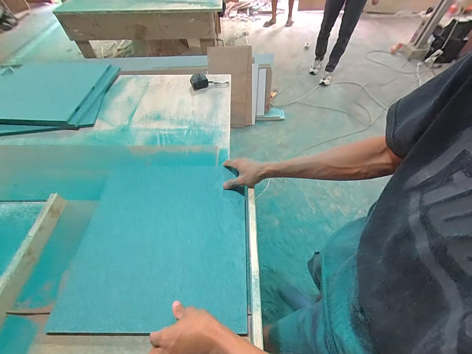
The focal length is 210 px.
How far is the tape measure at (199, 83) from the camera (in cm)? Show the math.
Endpoints: (190, 84), (207, 78)
Physical span ≈ 7.7 cm
Apparent span = √((207 − 190)² + (84 − 78)²) = 18 px
Distance from the camera = focal length × physical span ÷ apparent span = 210 × 7.7 ÷ 18 = 89.8 cm
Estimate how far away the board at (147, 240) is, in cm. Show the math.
Endpoints: (46, 327), (248, 327)
Physical span ≈ 49.9 cm
Apparent span = 248 − 46 = 202 px
Distance from the camera = focal length × physical span ÷ apparent span = 210 × 49.9 ÷ 202 = 51.9 cm
